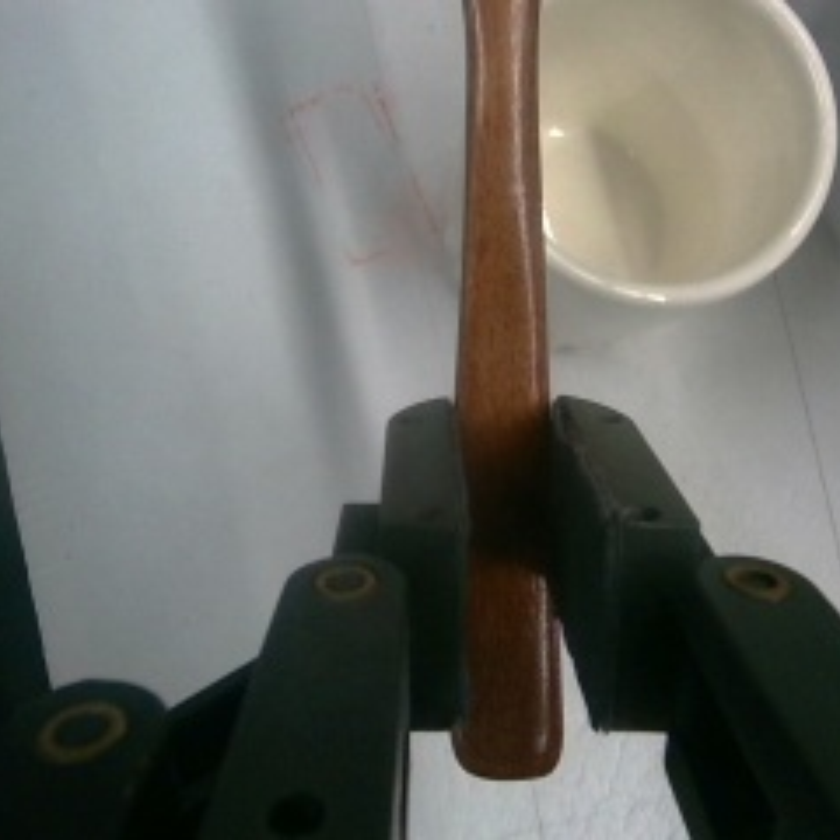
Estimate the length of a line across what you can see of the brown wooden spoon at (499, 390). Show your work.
Real span ≈ 1.1 cm
Edges: (456, 390), (547, 390)
Span in the image = 547 − 456 = 91 px
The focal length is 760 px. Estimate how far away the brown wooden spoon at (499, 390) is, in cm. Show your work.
Distance = focal length × real span / span in the image = 760 × 1.1 / 91 = 9.2 cm
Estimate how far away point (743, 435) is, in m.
0.198
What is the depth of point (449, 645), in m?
0.075
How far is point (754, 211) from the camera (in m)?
0.143
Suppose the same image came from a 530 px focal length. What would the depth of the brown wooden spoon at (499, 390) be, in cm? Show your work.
Distance = focal length × real span / span in the image = 530 × 1.1 / 91 = 6.4 cm
